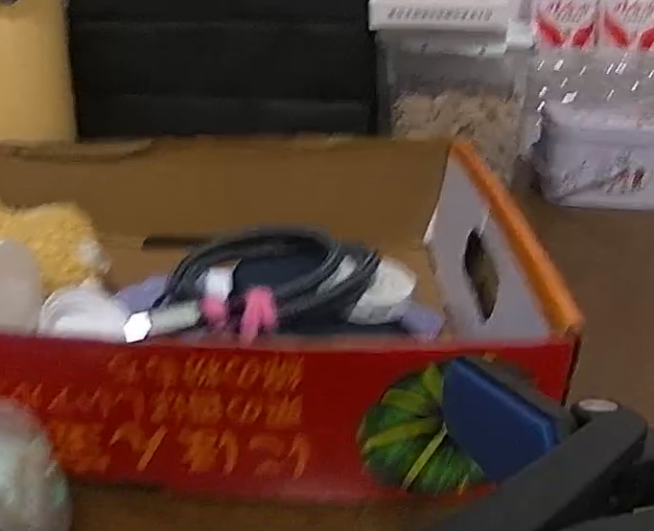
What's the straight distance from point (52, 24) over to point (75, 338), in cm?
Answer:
Around 33.8 centimetres
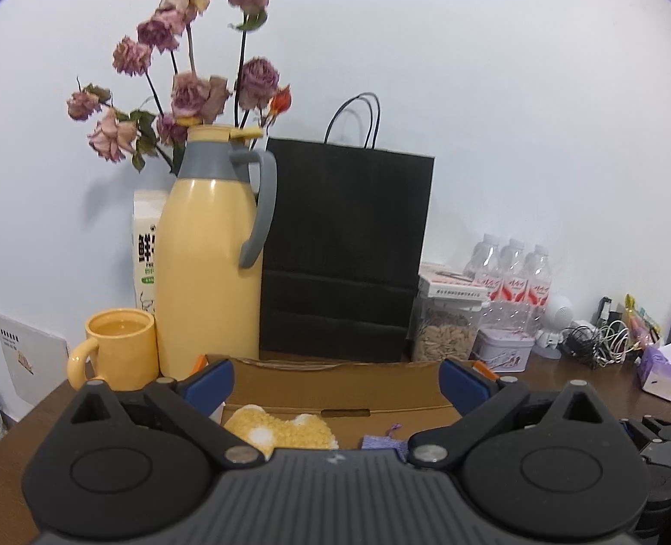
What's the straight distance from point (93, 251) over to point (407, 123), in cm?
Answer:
Around 71.3 centimetres
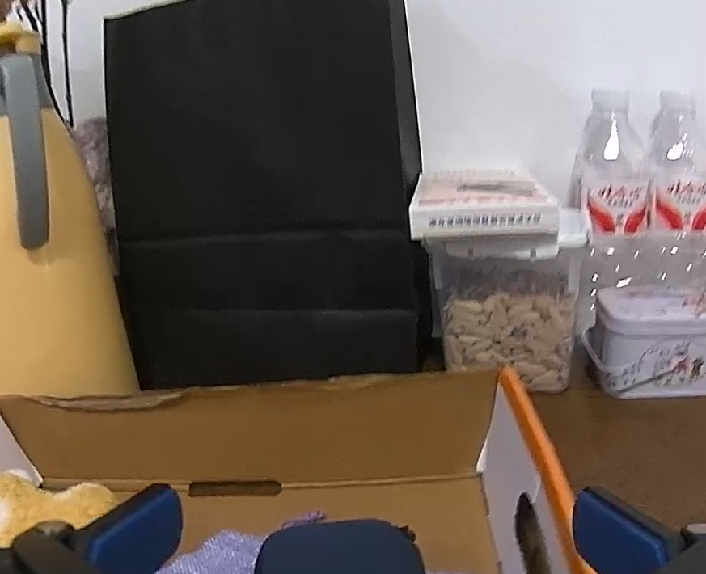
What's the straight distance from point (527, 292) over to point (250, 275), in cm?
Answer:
Around 21.3 centimetres
